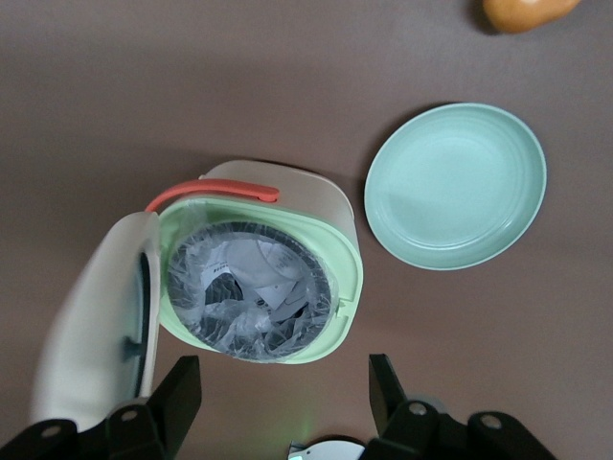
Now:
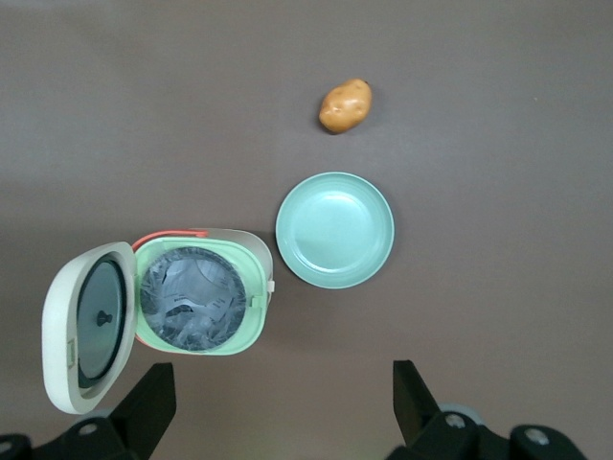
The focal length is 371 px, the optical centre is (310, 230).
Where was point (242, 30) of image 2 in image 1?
out of view
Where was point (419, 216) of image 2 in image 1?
[579, 186]
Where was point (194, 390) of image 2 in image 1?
hidden
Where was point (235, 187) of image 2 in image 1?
[313, 101]
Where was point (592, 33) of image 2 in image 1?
out of view
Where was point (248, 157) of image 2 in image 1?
[342, 54]
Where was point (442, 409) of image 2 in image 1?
on the gripper
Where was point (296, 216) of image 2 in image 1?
[398, 159]
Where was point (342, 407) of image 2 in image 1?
hidden
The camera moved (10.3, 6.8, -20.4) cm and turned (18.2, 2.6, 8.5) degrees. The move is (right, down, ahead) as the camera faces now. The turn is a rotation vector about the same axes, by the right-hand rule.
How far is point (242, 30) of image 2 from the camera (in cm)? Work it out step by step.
In image 1: out of view, so can't triangulate
Estimated depth: about 61.0 cm
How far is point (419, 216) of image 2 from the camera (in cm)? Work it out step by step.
In image 1: (579, 186)
Lens distortion: small
Without the rotation = (579, 186) rotated by (-18.2, -2.6, -8.5) degrees = (553, 267)
Shift in x = 553 - 419 = 134 px
Pixels from centre = 553 - 310 = 243 px
Depth = (focal length * move right - pixels from centre * move ahead) / shift = (371 * 10.3 - 243 * (-20.4)) / 134 = (3821.3 - (-4957.2)) / 134 = 8778.5 / 134 = 65.5 cm
